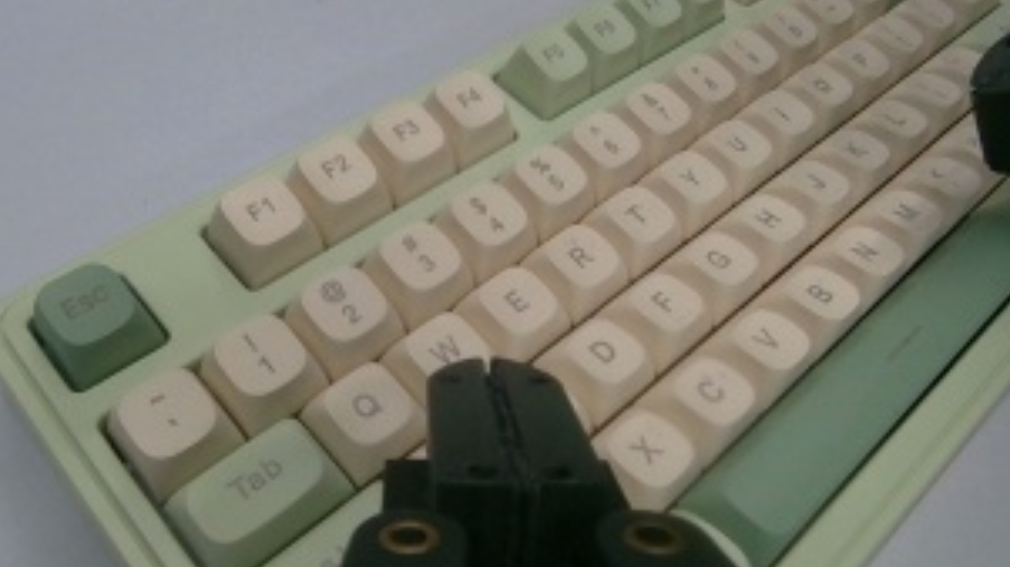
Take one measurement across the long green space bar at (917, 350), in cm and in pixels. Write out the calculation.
Actual size ≈ 1.7 cm
Opposite edges: (876, 309), (940, 373)
Size in pixels = √((940 - 876)² + (373 - 309)²) = 91 px
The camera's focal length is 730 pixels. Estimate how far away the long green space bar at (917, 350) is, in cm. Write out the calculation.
Depth = focal length · actual size / size in pixels = 730 · 1.7 / 91 = 13.6 cm
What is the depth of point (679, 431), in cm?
13.1
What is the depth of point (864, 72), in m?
0.193
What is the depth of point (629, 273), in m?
0.155
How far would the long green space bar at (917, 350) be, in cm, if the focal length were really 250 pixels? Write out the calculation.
Depth = focal length · actual size / size in pixels = 250 · 1.7 / 91 = 4.7 cm
